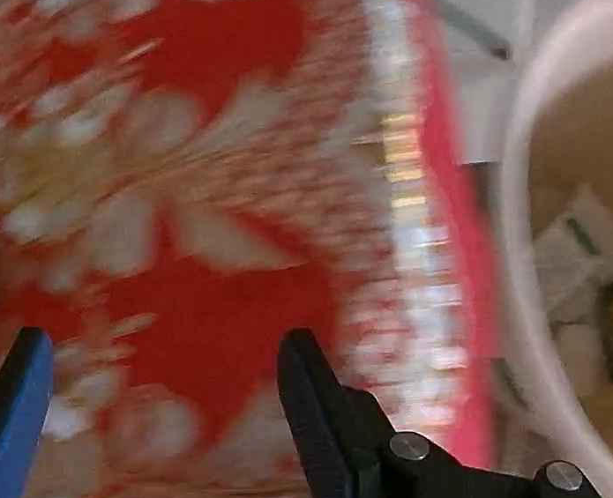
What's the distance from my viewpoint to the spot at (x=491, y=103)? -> 97.4 cm from the camera.
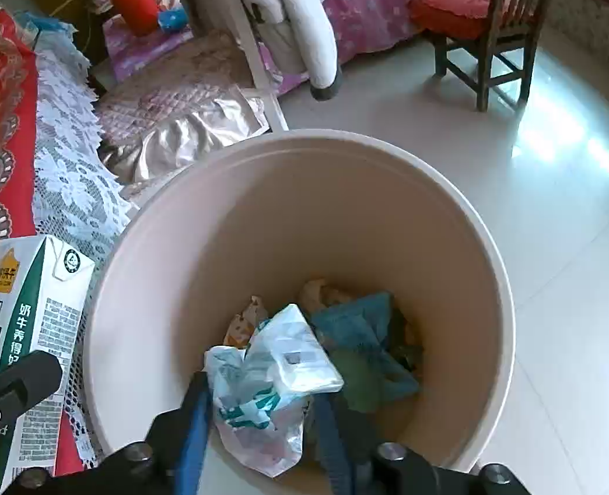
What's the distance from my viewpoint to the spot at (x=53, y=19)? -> 68.4 cm from the camera.
